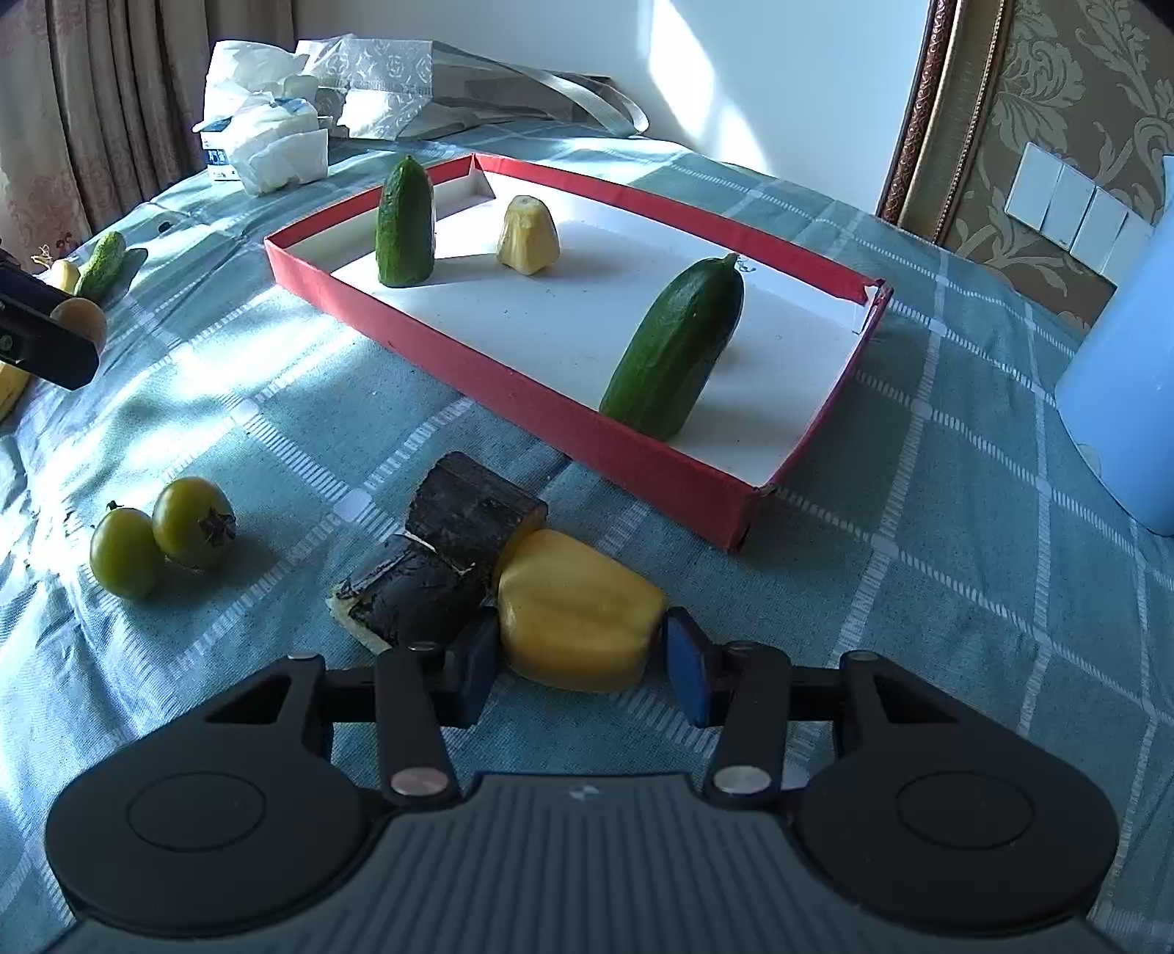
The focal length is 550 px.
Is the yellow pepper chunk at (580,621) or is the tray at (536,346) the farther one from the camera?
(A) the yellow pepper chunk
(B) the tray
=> B
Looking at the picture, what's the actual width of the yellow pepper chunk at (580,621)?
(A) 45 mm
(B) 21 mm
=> A
